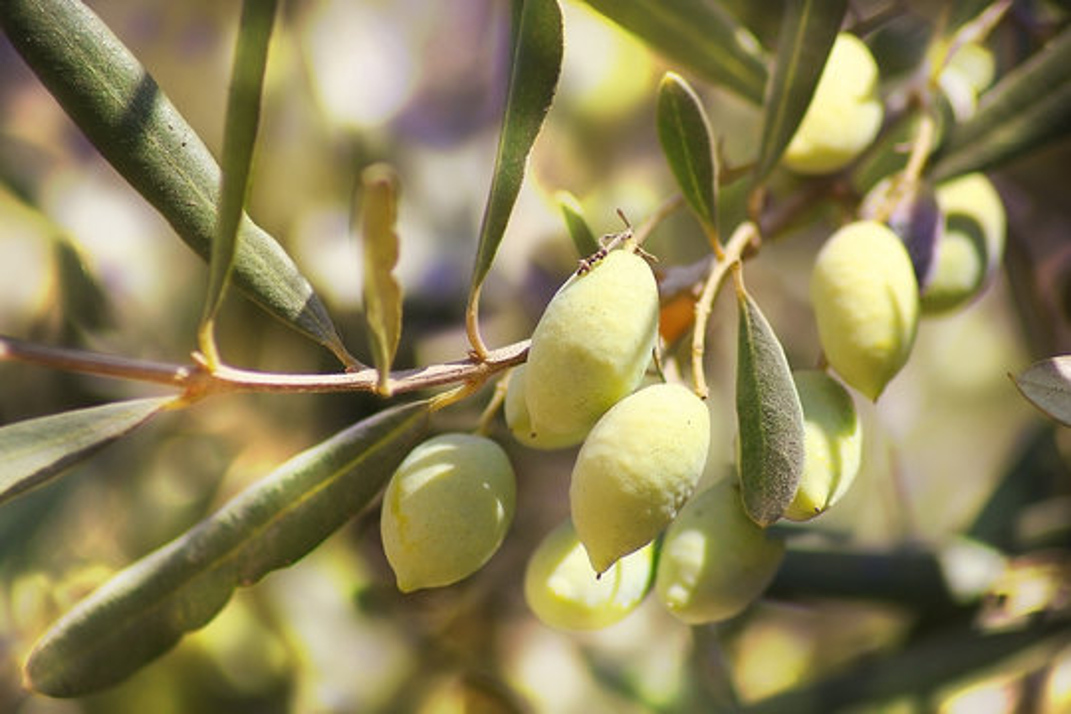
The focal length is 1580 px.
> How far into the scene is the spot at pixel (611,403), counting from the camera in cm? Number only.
16.4
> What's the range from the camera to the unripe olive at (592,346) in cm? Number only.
15.8
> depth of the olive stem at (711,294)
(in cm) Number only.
17.6
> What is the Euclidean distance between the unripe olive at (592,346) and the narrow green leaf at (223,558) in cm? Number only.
4.9
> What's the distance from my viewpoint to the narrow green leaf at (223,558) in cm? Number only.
17.5
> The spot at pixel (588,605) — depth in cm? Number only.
17.8
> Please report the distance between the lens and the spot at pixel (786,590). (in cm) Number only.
23.1
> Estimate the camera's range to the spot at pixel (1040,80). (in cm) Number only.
20.2
